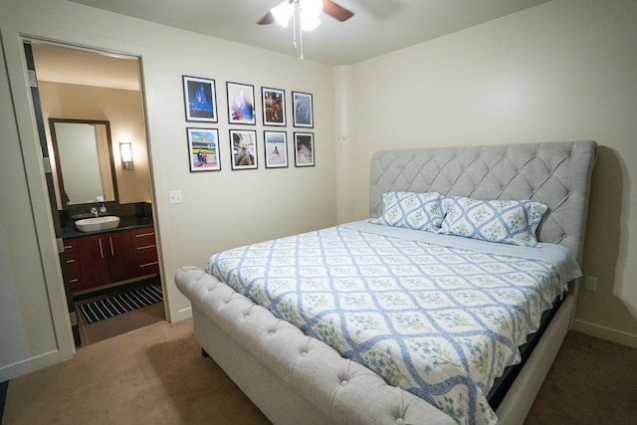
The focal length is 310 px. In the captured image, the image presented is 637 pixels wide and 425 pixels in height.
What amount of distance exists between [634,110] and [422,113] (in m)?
1.61

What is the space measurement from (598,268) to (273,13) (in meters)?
2.98

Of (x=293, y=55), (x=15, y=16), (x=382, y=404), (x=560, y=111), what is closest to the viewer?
(x=382, y=404)

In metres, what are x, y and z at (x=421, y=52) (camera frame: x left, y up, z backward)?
(-1.05, 1.64, -3.19)

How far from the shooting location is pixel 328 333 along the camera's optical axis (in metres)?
1.38

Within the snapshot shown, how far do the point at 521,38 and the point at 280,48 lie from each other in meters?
2.19

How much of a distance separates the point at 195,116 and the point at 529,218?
9.62 feet

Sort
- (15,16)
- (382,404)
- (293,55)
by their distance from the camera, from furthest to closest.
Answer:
(293,55)
(15,16)
(382,404)

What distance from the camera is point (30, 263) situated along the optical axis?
219cm

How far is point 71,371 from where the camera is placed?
7.30 feet

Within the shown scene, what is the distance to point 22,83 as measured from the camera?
2.07 metres

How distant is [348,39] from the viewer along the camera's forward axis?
3.02 metres

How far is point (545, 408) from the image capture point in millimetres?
1768

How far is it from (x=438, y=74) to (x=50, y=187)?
3477 mm

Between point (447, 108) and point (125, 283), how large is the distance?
414 cm

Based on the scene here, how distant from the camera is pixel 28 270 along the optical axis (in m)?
2.19

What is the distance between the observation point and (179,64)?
8.91ft

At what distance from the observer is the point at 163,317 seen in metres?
3.00

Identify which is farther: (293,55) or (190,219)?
(293,55)

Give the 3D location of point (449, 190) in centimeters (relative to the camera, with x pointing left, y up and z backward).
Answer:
(-126, 21, -300)

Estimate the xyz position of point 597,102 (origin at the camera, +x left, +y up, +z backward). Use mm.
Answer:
(-2042, 808, -2277)

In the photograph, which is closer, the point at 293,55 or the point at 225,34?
the point at 225,34

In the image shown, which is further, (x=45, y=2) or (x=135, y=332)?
(x=135, y=332)
